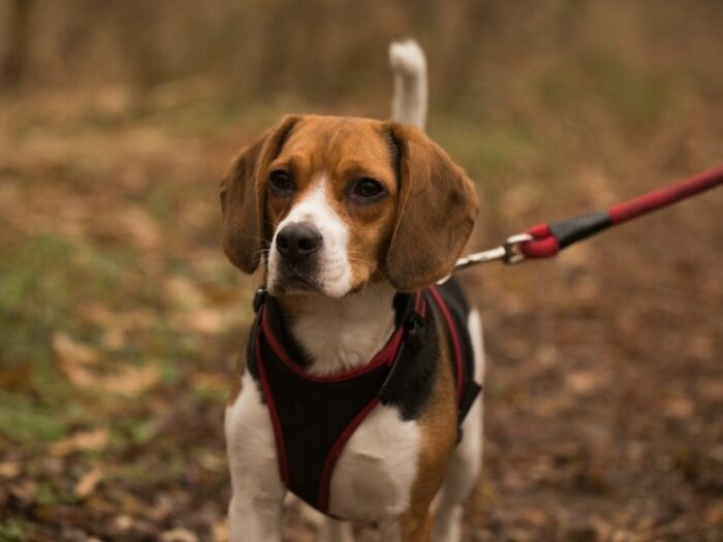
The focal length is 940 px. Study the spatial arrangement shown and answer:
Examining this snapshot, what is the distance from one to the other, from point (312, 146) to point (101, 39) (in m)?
12.1

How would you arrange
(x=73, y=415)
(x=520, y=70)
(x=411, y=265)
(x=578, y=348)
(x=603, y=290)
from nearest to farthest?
(x=411, y=265) < (x=73, y=415) < (x=578, y=348) < (x=603, y=290) < (x=520, y=70)

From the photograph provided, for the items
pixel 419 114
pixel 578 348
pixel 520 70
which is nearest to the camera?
pixel 419 114

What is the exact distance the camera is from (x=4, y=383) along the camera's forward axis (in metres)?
5.62

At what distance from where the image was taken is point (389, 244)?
3115 millimetres

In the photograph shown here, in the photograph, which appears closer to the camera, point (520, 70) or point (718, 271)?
point (718, 271)

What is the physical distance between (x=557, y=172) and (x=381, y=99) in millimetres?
3200

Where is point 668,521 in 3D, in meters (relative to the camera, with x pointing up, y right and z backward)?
(-1.37, 1.68, -5.14)

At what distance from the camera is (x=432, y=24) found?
16.8 m

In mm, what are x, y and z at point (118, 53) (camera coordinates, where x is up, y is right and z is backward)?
(3298, -3681, -14250)

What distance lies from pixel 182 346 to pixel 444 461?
13.0 feet

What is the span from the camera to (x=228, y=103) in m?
14.3

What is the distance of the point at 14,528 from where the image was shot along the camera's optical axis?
3.86 metres

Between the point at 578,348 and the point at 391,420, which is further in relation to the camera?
the point at 578,348

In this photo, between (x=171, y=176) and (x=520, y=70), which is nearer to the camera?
(x=171, y=176)

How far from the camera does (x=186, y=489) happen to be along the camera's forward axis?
5.03 meters

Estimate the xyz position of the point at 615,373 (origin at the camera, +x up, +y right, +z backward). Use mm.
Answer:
(-837, 2075, -7707)

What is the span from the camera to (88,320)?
673 cm

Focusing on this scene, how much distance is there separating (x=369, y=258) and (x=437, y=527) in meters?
1.75

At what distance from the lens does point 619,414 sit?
6.88 meters

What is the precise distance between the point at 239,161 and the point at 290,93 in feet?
39.9

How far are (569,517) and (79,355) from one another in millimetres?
3253

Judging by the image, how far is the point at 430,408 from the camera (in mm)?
3152
